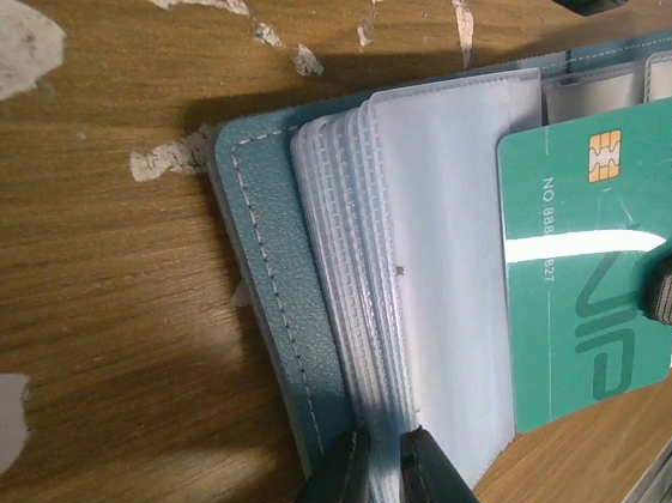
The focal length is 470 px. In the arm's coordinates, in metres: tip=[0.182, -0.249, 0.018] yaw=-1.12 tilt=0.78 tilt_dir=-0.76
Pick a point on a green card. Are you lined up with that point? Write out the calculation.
Green card: at (597, 188)
Spot straight below the gripper: (385, 460)
Gap right in the picture ≈ 0.056 m
Gap up in the picture ≈ 0.054 m
Picture right, in the arm's axes = (cos(yaw), sin(yaw)) = (cos(-1.12), sin(-1.12)) = (0.436, -0.900)
Picture up, in the arm's axes = (-sin(yaw), cos(yaw)) = (0.900, 0.436)
Move = gap right × picture right + gap up × picture up = 0.056 × (0.436, -0.900) + 0.054 × (0.900, 0.436) = (0.073, -0.027) m
New position = tip + move = (0.182, -0.249) + (0.073, -0.027) = (0.255, -0.276) m
Distance to move = √(0.073² + (-0.027)²) = 0.078 m
Lined up (within 0.02 m)? 0.078 ≥ 0.02, so no
